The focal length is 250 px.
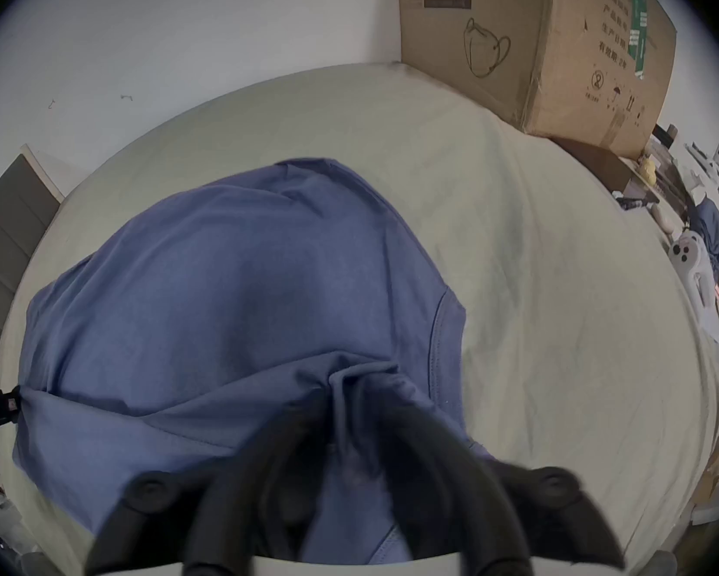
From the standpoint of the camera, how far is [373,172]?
0.218 metres

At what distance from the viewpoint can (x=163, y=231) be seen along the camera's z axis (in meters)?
0.165

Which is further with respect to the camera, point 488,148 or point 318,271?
point 488,148

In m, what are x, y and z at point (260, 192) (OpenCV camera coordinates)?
(-0.080, -0.077, 0.180)

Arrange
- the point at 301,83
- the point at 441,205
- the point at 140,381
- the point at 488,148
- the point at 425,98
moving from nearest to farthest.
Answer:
the point at 140,381
the point at 441,205
the point at 488,148
the point at 425,98
the point at 301,83

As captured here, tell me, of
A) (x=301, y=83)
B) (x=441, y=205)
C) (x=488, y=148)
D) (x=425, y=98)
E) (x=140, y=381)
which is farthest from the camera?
(x=301, y=83)

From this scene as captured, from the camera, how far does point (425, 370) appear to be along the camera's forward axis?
12.5cm

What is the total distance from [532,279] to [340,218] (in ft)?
0.485

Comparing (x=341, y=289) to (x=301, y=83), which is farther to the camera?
(x=301, y=83)

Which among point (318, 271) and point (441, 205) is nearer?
point (318, 271)

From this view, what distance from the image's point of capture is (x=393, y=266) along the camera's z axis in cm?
15.5

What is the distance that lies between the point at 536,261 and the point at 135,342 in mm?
311

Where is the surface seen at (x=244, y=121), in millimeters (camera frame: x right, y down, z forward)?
(-198, -291, 337)

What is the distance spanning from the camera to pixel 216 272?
0.510 ft

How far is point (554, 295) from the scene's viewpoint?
0.144 m

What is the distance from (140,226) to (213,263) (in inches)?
4.28

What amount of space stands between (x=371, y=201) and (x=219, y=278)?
12.4cm

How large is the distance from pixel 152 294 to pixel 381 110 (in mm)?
370

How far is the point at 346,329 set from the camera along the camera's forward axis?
0.137 metres

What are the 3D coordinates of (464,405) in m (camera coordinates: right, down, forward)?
(0.057, 0.063, 0.117)

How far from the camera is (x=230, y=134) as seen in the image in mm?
313

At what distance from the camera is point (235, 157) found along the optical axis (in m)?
0.263
